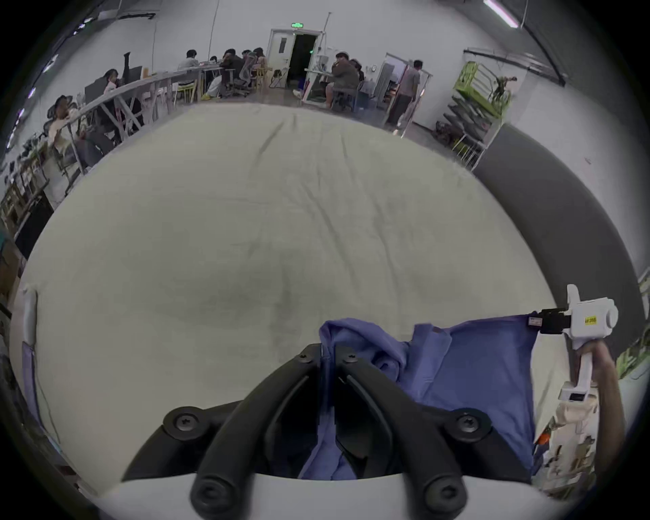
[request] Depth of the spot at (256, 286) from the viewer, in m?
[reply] 0.236
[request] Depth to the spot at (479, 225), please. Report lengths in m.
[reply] 0.530
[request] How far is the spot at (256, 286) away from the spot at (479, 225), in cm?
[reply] 71.2
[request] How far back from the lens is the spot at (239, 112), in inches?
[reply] 25.3
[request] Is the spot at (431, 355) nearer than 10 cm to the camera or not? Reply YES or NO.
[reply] NO
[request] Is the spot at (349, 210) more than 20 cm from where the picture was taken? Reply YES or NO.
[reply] YES
